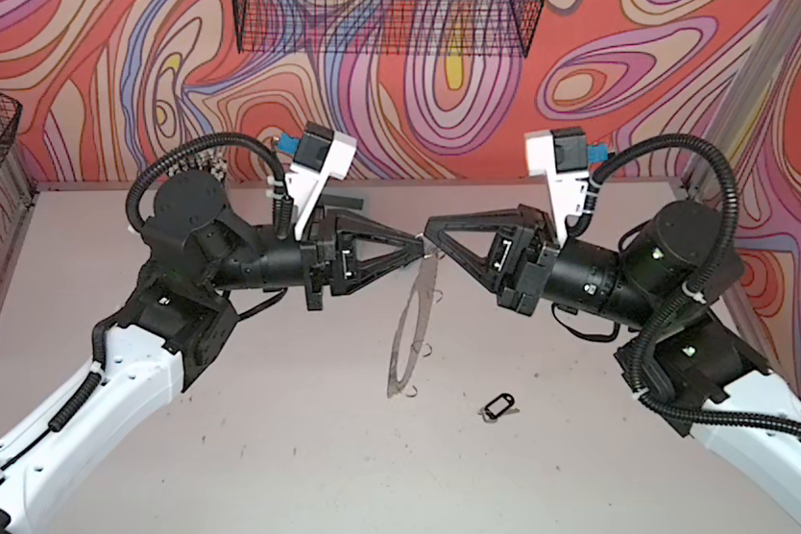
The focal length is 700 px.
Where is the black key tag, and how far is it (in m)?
(496, 408), 0.963 m
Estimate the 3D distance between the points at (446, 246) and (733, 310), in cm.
73.5
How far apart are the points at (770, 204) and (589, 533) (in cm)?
60.5
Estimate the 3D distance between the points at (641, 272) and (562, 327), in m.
0.102
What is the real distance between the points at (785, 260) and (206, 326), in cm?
91.7
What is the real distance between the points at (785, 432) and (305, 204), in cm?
38.6
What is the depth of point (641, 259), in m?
0.530
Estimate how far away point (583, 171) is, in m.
0.556
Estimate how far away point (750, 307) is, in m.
1.141
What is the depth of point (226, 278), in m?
0.610
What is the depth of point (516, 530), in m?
0.846
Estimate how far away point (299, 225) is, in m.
0.589
